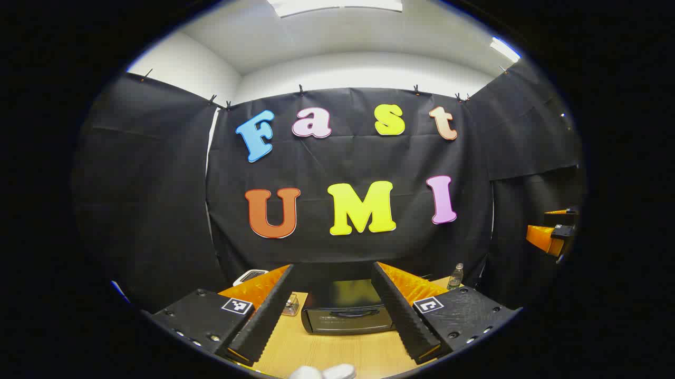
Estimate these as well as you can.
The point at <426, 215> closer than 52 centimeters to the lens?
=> Nope.
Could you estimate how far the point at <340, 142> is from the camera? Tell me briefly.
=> Somewhere near 87.7 centimeters.
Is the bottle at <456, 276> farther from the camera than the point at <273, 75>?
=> Nope.
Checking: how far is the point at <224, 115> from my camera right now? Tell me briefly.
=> Roughly 87.8 centimeters.
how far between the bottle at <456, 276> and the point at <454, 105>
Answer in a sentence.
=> It comes to 127.4 centimeters.
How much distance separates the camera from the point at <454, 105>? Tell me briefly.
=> 86.2 centimeters.
